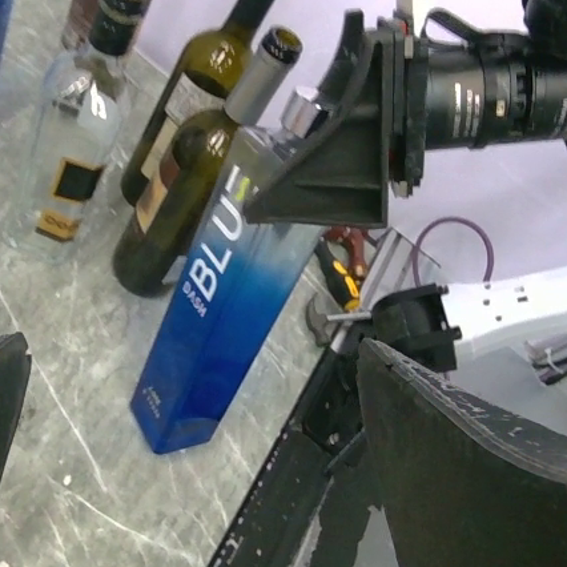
Q: Which of the uncorked dark green wine bottle near 159,232 or the blue bottle near 249,258 would a right-to-left scan of the image pass over first?
A: The blue bottle
Q: Splitting the photo into two halves along a vertical line through the gripper, is the uncorked dark green wine bottle near 159,232 missing from the right or left part?
A: Right
